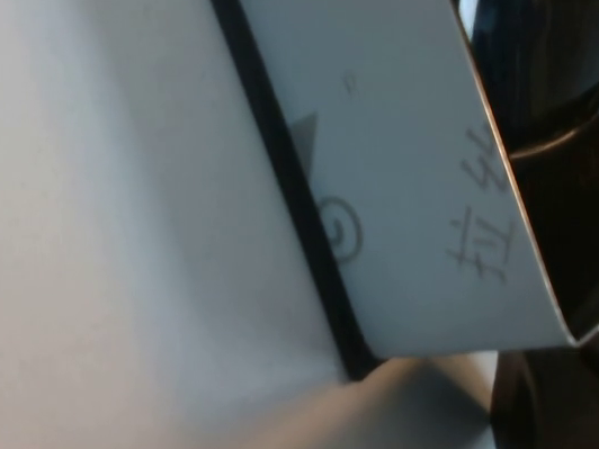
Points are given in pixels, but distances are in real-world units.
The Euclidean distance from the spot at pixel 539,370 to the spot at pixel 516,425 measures 12 mm.
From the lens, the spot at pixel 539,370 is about 93 mm away.
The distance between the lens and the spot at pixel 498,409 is 113 mm.
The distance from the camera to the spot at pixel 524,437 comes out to 95 mm.
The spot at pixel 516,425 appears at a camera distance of 100 mm.
